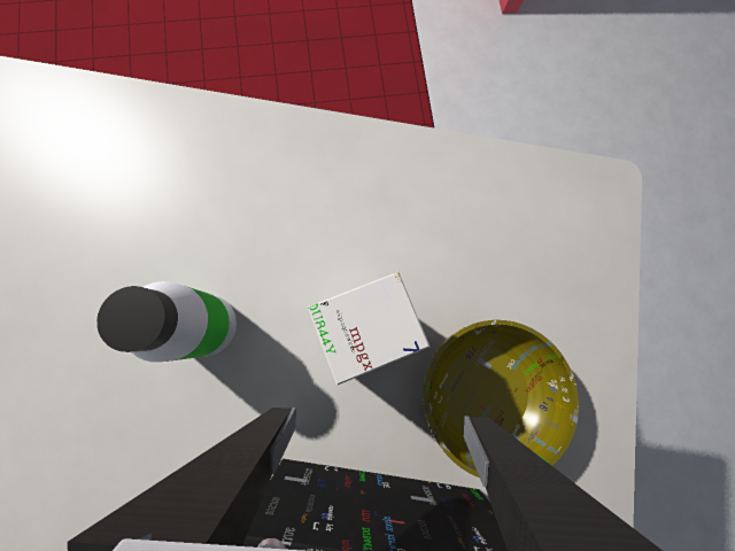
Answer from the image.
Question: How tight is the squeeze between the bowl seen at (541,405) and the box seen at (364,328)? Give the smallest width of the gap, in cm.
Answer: Approx. 1.7 centimetres

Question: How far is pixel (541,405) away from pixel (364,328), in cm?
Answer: Approx. 15.4 centimetres

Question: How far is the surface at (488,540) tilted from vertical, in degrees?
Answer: Approx. 0°

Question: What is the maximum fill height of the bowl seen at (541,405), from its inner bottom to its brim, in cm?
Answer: Approx. 2.7 centimetres

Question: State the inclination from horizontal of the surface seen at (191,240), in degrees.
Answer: Approx. 0°

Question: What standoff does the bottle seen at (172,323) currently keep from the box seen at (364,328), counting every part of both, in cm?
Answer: Approx. 5.9 centimetres

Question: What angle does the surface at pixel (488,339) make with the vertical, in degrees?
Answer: Approx. 49°

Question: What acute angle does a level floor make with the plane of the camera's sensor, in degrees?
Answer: Approx. 10°

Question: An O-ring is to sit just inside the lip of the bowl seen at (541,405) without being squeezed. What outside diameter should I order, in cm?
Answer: Approx. 8.9 centimetres

